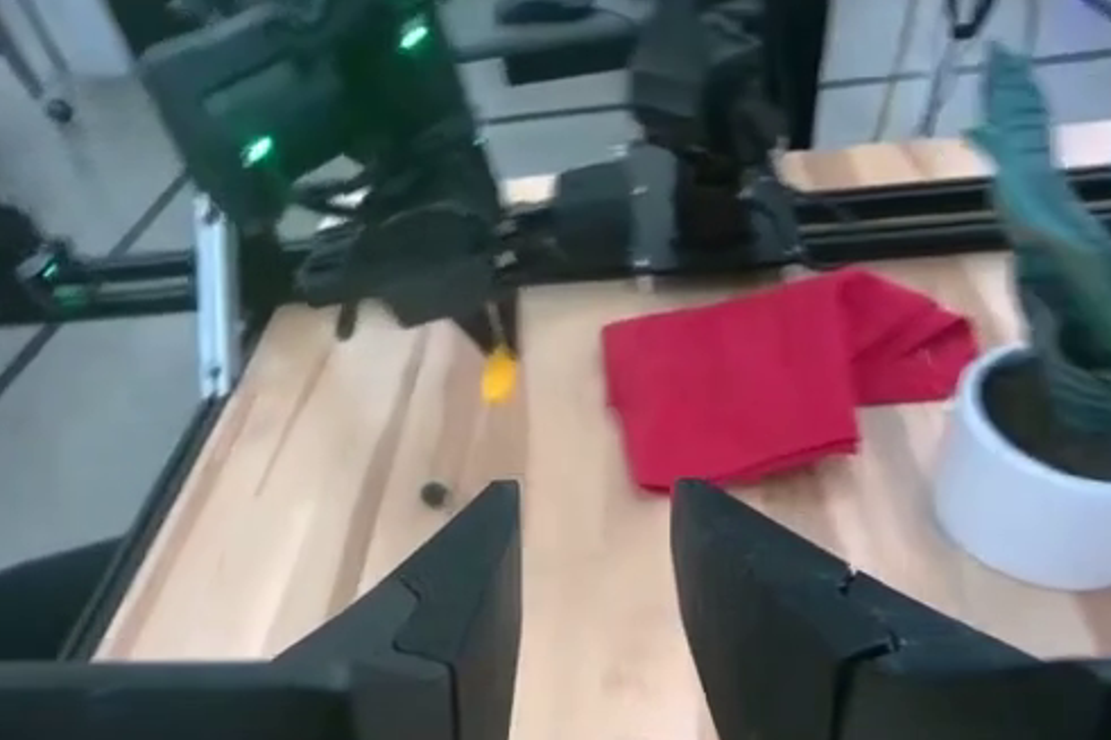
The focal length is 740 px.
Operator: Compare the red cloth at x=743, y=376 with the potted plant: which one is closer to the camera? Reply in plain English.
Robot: The closer one is the potted plant.
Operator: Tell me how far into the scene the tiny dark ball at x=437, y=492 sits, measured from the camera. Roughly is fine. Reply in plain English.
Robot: Somewhere near 438 mm.
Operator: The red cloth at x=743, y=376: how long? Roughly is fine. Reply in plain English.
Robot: Around 229 mm, longest side.
